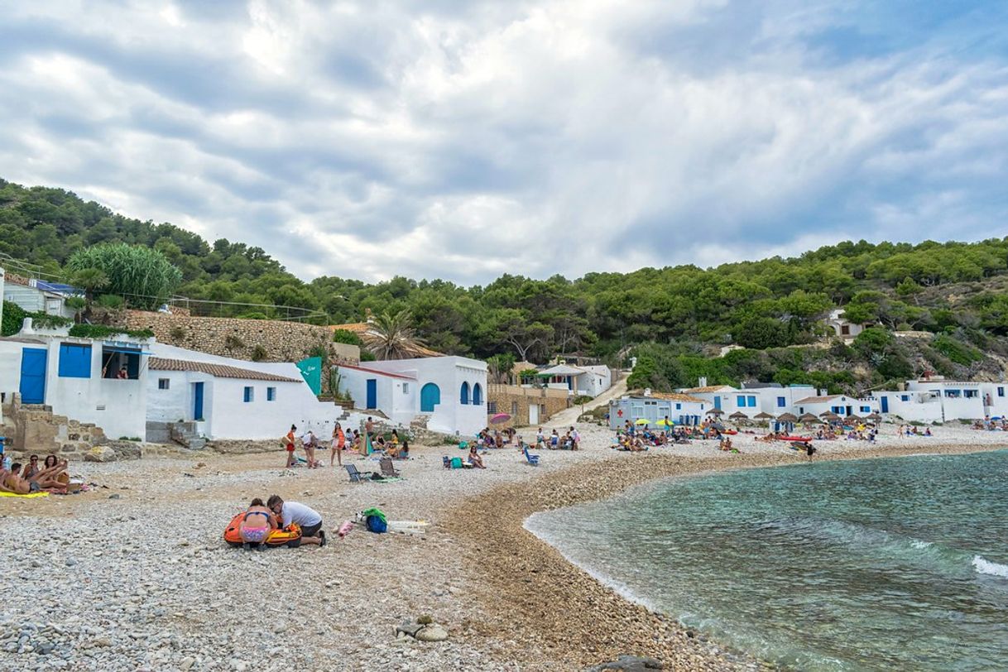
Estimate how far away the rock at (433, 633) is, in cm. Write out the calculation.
Edge pixels: (414, 636), (448, 634)
Physical size ≈ 31.0 cm
Size in the image = sqrt((448 - 414)^2 + (636 - 634)^2) = 34 px
Focal length ≈ 650 px
Depth = focal length * physical size / size in the image = 650 * 31.0 / 34 = 592.6 cm
